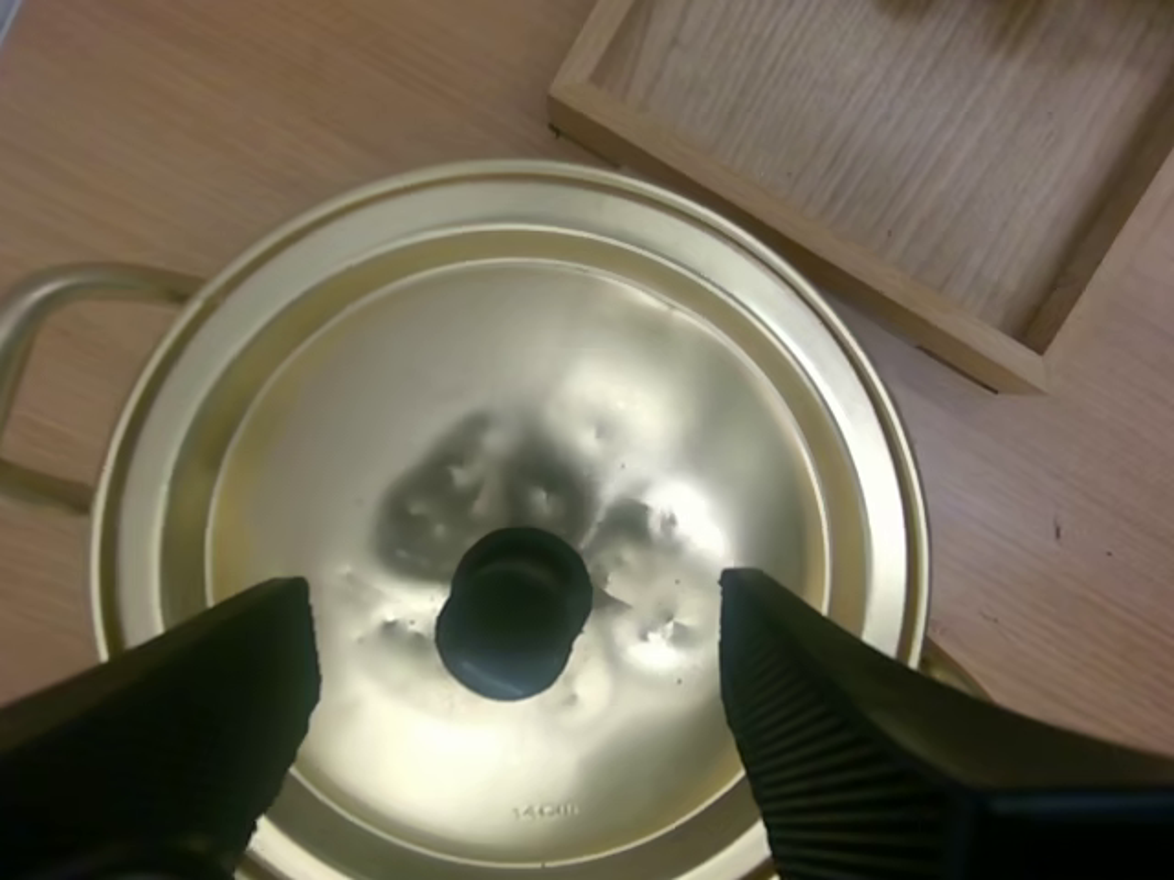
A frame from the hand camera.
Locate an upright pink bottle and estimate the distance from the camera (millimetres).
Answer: not in frame
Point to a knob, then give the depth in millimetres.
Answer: <514, 604>, 120 millimeters
